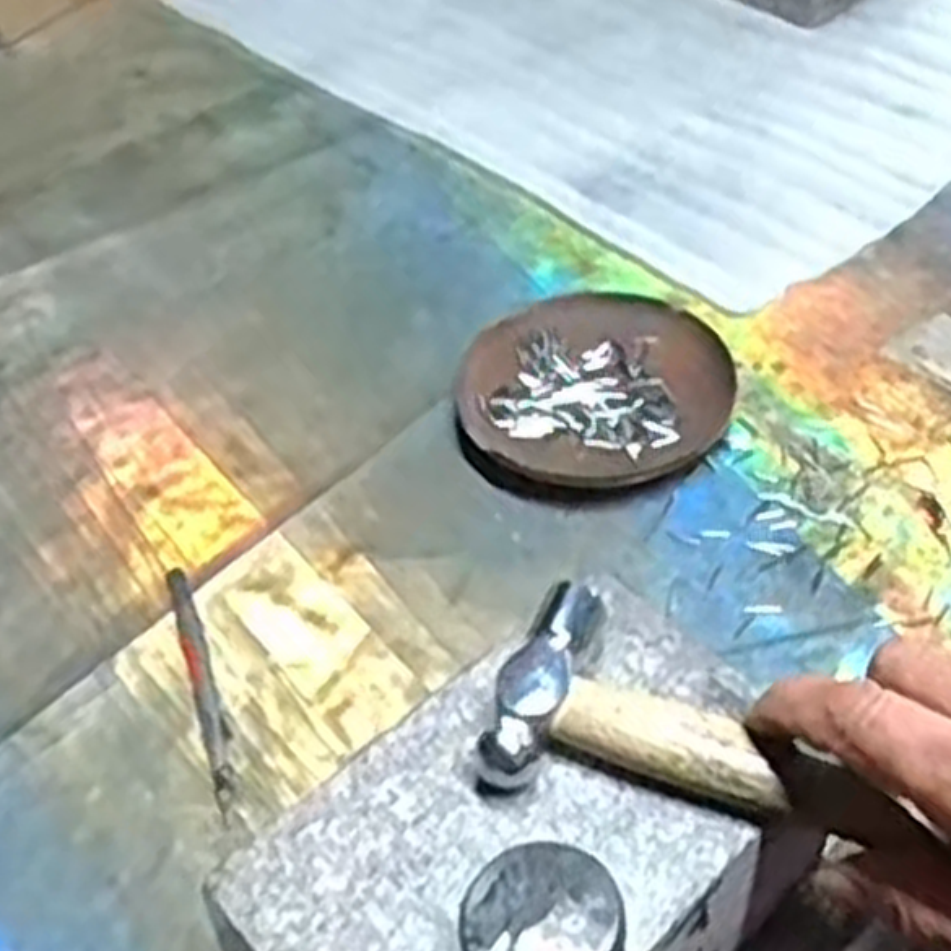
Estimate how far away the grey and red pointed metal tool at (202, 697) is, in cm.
44.7
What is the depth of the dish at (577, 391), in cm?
55.0
